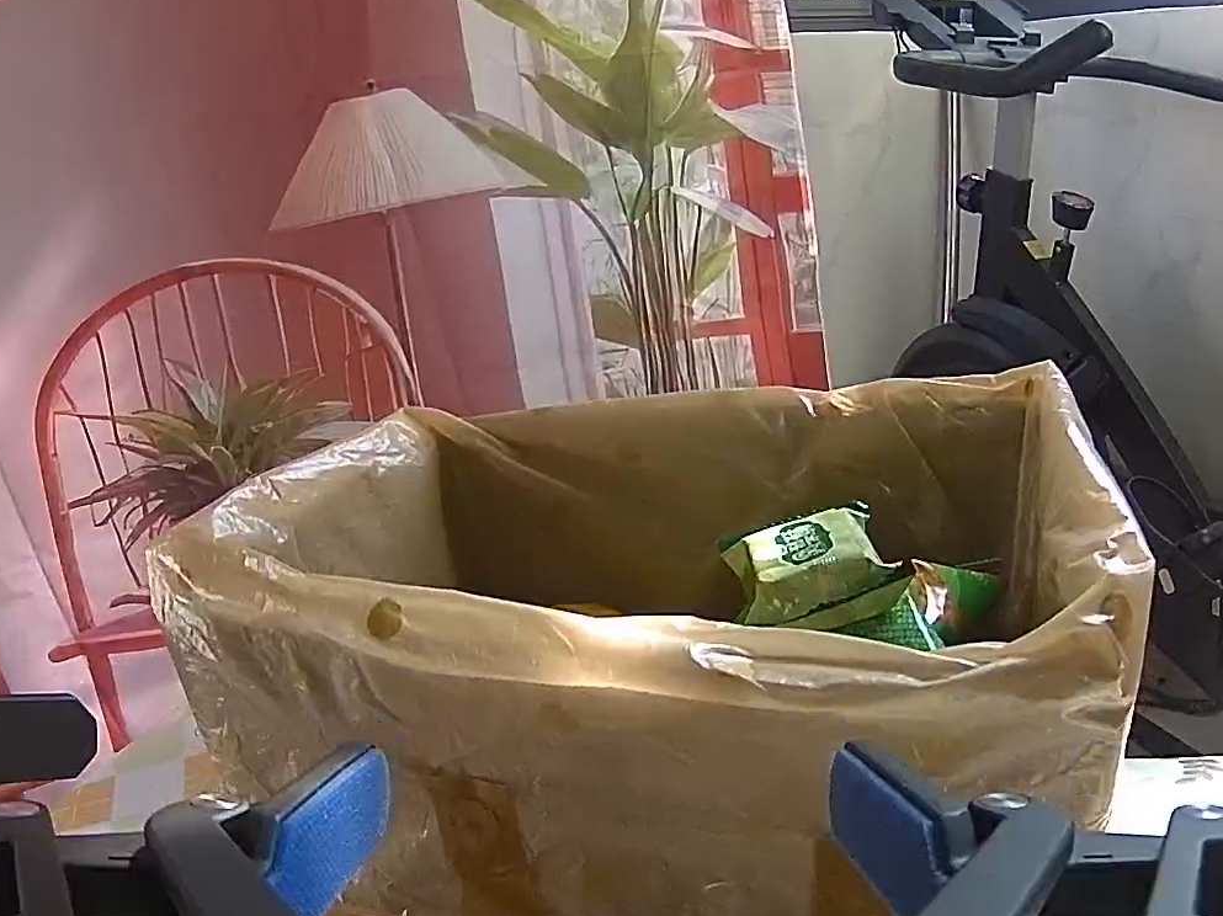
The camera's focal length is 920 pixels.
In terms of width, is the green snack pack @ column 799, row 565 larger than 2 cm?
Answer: yes
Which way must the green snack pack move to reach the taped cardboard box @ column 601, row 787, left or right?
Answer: left
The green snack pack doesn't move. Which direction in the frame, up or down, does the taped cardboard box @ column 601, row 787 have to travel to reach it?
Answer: up
